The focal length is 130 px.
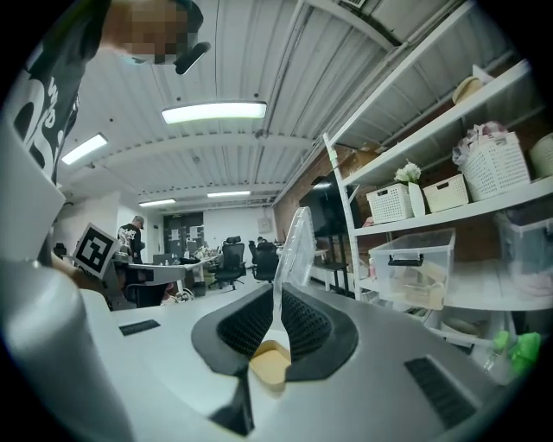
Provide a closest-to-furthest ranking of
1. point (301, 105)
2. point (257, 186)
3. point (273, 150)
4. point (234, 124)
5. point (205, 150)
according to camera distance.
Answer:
point (301, 105) < point (234, 124) < point (205, 150) < point (273, 150) < point (257, 186)

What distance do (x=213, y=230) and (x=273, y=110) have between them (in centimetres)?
421.7

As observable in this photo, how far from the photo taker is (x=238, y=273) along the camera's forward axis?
2238mm

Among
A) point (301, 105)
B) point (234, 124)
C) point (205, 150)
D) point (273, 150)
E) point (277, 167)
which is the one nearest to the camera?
point (301, 105)

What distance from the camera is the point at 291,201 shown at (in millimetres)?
3744

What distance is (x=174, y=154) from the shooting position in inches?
80.29

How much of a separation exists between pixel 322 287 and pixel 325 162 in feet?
7.60

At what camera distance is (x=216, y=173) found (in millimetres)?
3082

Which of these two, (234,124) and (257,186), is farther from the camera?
(257,186)

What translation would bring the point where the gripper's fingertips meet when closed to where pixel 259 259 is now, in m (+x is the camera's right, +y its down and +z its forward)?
(-0.364, 0.761, 2.554)

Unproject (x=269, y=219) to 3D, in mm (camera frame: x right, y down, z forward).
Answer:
(-320, -30, 5058)

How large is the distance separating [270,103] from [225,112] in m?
0.74

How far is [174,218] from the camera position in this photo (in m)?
4.34

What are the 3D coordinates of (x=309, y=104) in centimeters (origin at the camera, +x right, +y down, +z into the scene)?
(48.8, -176.1, 156.5)

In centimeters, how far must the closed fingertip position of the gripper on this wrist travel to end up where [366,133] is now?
147.5

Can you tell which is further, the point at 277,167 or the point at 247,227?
the point at 247,227

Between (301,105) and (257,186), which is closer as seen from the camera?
(301,105)

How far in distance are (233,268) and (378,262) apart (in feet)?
8.68

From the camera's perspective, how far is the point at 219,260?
305.9cm

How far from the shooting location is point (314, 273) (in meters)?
2.75

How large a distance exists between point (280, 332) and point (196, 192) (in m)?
4.12

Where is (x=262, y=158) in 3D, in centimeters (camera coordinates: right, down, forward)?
(-34.5, -141.4, 280.7)

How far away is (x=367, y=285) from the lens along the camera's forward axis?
82.1 centimetres

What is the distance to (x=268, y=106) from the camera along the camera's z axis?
1559mm

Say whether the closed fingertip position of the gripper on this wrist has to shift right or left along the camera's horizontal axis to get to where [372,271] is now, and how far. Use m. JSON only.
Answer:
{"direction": "right", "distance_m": 0.723}

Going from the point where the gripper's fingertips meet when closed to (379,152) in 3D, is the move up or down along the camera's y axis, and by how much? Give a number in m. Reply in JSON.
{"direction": "up", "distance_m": 0.612}

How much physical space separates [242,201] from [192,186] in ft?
6.05
